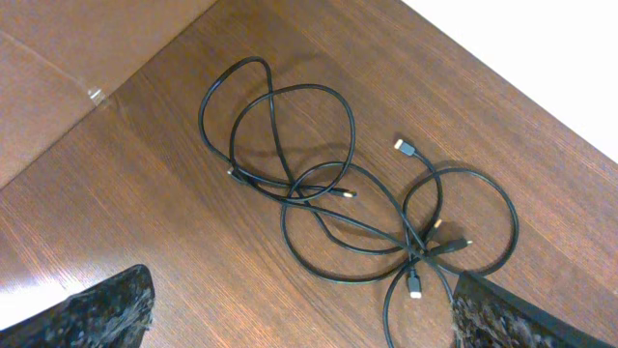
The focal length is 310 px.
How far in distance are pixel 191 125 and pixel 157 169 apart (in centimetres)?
7.8

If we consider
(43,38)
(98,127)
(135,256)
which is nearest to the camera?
(43,38)

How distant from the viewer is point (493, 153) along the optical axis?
43.1 cm

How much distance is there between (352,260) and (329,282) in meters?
0.041

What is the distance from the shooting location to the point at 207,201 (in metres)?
0.424

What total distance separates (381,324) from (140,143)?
0.406m

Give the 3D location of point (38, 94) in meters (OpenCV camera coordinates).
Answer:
(-0.331, -0.098, 0.378)

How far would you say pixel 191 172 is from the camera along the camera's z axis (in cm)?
43.3

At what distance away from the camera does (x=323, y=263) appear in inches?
15.89

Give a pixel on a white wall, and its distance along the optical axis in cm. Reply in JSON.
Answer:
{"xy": [541, 58], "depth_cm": 39.2}

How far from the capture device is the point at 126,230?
418 millimetres

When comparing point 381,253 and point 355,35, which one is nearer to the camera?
point 381,253

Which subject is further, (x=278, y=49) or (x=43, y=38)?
(x=278, y=49)

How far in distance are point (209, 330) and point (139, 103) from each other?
32.9cm

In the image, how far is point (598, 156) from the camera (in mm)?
426

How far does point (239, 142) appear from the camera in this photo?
1.449ft

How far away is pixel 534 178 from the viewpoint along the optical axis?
42.1 cm

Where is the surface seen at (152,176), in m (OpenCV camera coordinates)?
(-0.219, 0.003, 0.433)
